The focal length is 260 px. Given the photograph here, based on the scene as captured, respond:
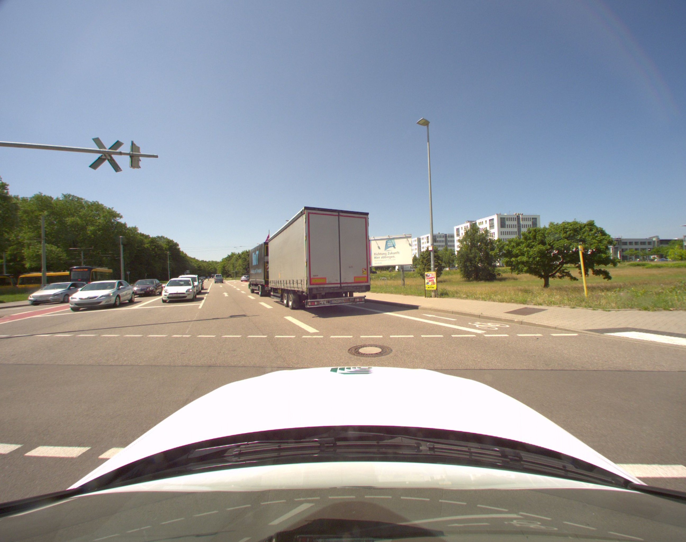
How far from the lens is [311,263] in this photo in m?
8.43

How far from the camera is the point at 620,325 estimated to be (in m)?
5.79

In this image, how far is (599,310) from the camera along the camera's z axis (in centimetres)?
719

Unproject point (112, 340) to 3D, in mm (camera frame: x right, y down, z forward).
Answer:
(-5867, 1749, 6396)

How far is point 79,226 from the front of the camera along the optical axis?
61960 mm

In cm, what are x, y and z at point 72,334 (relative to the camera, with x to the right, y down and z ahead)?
(-769, 180, 718)

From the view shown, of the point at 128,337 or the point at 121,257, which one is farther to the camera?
the point at 121,257

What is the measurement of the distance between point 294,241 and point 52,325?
28.4 ft

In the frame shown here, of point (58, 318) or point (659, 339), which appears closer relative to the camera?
point (659, 339)

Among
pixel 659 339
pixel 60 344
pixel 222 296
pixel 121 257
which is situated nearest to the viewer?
pixel 659 339

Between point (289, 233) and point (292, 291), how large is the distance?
255 cm

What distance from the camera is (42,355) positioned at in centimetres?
525

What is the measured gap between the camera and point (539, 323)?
6499 mm

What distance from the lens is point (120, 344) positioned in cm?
602

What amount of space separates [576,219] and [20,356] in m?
35.1

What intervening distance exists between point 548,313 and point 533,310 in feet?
1.60

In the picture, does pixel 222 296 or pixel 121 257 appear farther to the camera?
pixel 121 257

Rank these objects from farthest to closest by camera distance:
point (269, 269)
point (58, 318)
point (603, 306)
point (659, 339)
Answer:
point (269, 269) > point (58, 318) > point (603, 306) > point (659, 339)

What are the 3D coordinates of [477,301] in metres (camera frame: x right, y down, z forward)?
(5.28, 1.27, 10.46)

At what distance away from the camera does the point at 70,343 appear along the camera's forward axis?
6.24m

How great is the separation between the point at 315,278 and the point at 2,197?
53.5 meters

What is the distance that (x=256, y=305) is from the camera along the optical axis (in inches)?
517

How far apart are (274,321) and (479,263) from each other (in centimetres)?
5691
